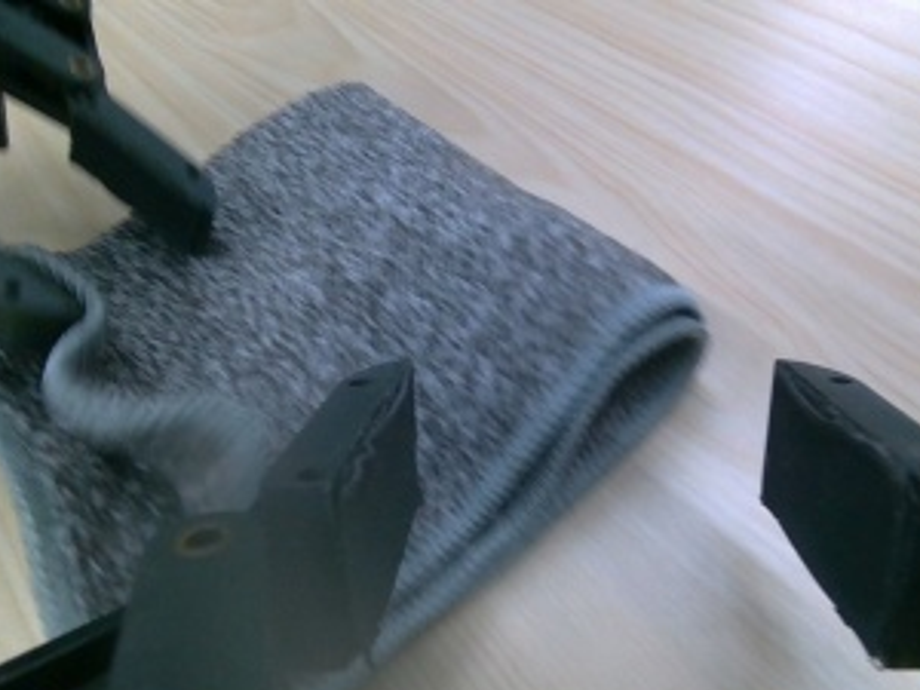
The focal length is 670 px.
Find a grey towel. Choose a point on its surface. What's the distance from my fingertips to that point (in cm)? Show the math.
Where the fingertips would meet: at (588, 406), depth ≈ 11.2 cm
Grey towel: at (391, 256), depth ≈ 15.4 cm
Ahead = object depth - fingertip depth = 15.4 - 11.2 = 4.2 cm
Right of the fingertips ≈ -4.2 cm
Down from the fingertips ≈ -3.2 cm
Straight-line distance = √(ahead² + right² + down²) = √(4.2² + (-4.2)² + (-3.2)²) = 6.7 cm
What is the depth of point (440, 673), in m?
0.130
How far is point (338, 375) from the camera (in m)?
0.143
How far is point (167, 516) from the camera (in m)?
0.126
